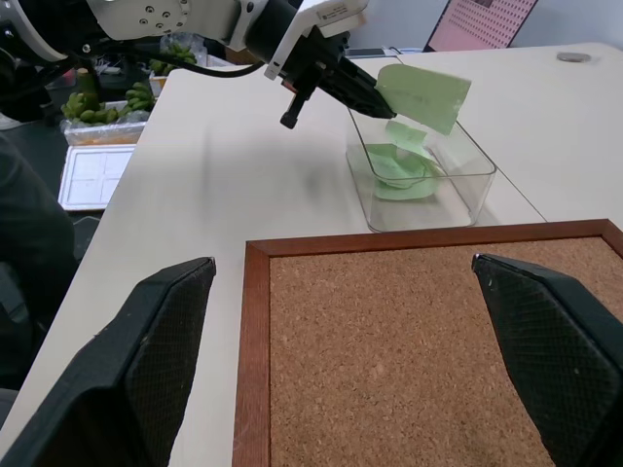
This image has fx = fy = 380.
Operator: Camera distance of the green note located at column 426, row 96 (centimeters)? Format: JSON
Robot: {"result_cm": 31.7}
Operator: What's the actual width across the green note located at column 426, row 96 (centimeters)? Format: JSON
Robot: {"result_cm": 4.3}
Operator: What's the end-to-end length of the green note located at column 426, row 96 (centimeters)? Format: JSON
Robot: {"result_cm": 7.5}
